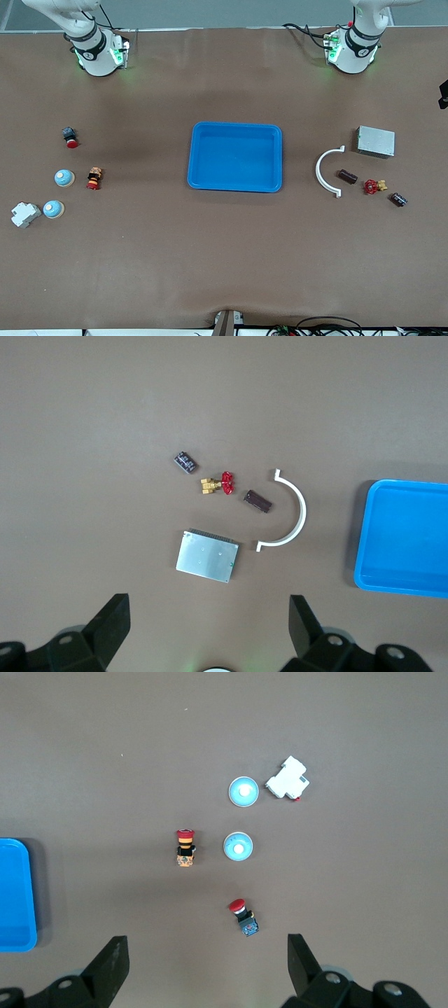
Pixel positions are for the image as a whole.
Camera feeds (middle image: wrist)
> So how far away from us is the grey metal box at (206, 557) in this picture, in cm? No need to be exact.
64
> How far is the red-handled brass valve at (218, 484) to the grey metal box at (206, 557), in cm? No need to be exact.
17
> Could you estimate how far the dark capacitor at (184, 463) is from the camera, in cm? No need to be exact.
61
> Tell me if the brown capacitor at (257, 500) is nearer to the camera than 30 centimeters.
no
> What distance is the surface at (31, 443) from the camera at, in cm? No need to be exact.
65
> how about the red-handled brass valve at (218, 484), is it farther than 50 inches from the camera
no
